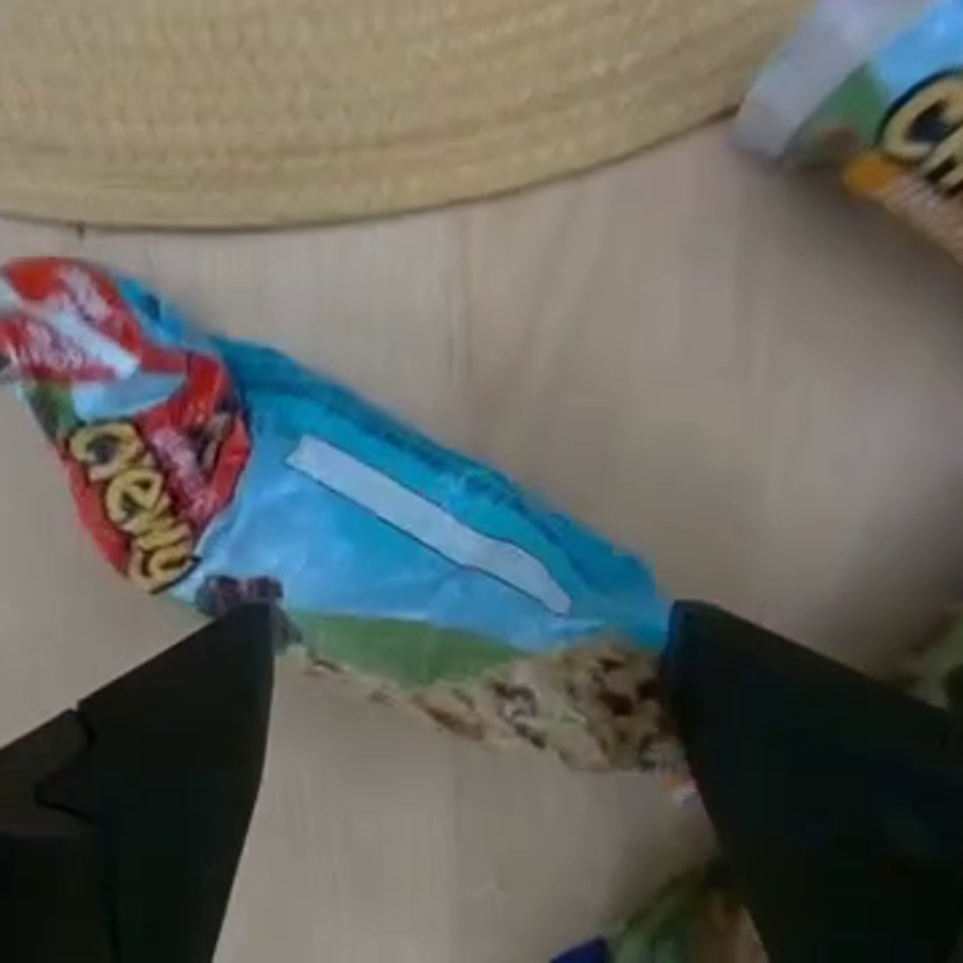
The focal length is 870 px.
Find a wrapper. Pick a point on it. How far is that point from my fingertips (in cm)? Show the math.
Where the fingertips would meet: at (444, 640), depth ≈ 11.0 cm
Wrapper: at (263, 493), depth ≈ 12.2 cm
Forward = object depth - fingertip depth = 12.2 - 11.0 = 1.2 cm
Right of the fingertips ≈ -2.4 cm
Down from the fingertips ≈ -1.8 cm
Total distance = √(forward² + right² + down²) = √(1.2² + (-2.4)² + (-1.8)²) = 3.2 cm
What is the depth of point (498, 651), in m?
0.116
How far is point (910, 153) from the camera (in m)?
0.114
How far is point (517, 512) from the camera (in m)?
0.121
